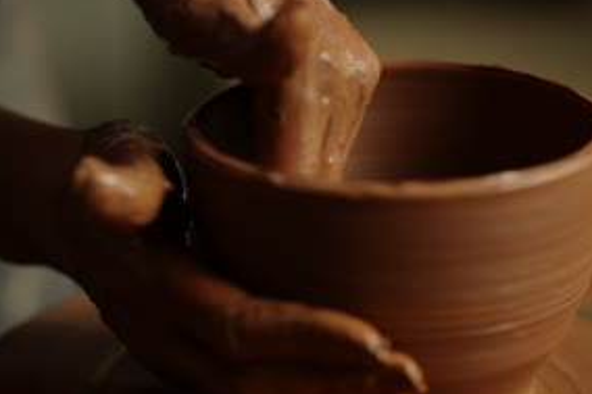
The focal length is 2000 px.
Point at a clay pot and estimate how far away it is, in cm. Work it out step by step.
Location: (428, 230)
Endpoints: (186, 167), (590, 272)
Apparent size = √((590 − 186)² + (272 − 167)²) = 417 px
Actual size ≈ 18.5 cm
Depth = focal length × actual size / apparent size = 2000 × 18.5 / 417 = 88.7 cm
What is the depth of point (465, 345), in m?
0.89
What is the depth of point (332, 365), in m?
0.85
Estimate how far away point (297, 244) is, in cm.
86.7
